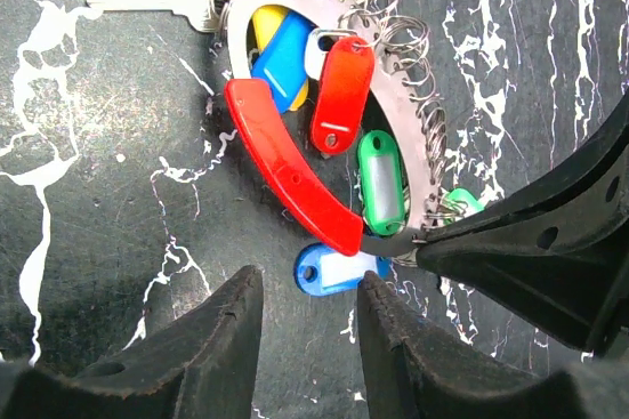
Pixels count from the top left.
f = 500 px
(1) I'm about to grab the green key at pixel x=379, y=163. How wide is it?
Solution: approximately 1.9 centimeters
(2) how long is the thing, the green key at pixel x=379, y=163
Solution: approximately 4.7 centimeters
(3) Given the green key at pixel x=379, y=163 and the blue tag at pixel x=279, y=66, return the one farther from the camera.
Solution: the green key
